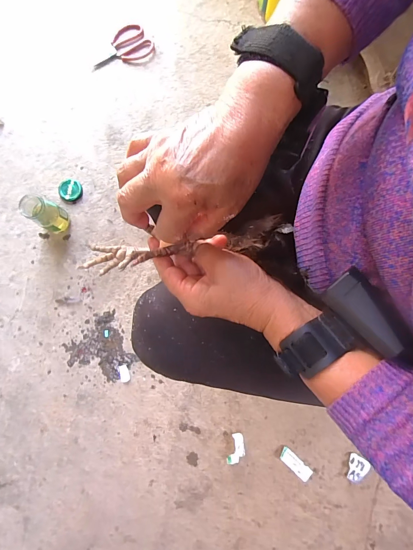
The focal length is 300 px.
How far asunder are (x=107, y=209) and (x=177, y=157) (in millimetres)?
577

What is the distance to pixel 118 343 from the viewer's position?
0.715 m

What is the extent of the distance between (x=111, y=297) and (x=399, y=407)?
62.7 cm

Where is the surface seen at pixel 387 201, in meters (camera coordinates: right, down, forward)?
(0.124, -0.050, 0.207)

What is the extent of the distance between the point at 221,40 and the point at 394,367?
0.932 m

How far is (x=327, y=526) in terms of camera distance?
27.25 inches

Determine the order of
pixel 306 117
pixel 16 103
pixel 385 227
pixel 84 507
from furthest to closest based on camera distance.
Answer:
pixel 16 103 > pixel 84 507 > pixel 306 117 > pixel 385 227

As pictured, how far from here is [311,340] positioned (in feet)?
0.792

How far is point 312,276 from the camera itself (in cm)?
29.5

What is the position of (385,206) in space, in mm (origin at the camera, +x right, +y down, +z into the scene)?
(123, -47, 208)

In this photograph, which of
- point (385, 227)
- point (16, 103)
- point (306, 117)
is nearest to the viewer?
point (385, 227)

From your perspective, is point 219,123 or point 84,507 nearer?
point 219,123

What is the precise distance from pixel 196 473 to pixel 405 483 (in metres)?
0.608

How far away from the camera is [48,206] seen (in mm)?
683

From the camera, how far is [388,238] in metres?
0.209

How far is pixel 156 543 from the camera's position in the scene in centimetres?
67.0

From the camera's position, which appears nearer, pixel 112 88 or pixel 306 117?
pixel 306 117

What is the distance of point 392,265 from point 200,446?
649 millimetres

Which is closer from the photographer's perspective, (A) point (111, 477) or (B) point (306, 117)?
(B) point (306, 117)

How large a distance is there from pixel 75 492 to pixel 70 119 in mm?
888

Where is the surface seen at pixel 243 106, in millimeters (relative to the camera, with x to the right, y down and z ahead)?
(25, -117, 210)

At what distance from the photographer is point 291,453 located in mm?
708

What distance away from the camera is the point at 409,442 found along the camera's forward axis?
7.91 inches
